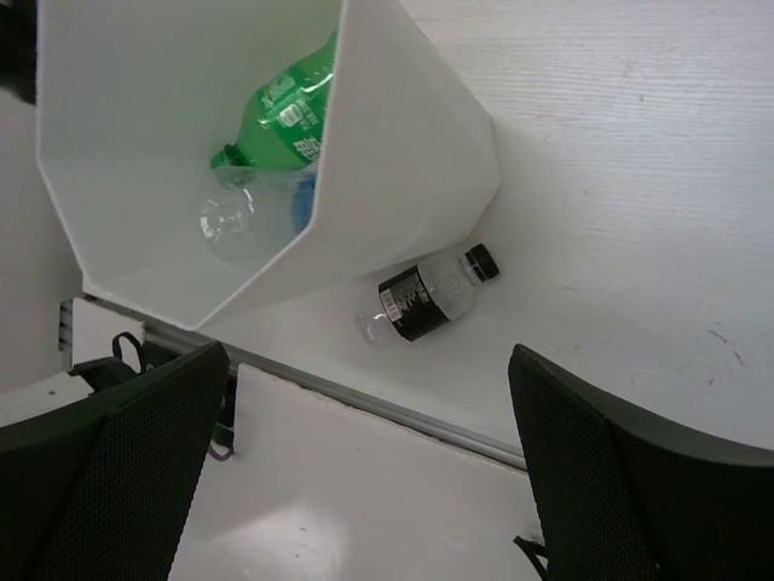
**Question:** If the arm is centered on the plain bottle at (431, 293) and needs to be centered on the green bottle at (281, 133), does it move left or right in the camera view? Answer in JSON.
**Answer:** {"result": "left"}

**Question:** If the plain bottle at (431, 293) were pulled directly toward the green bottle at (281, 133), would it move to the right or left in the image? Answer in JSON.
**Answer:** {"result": "left"}

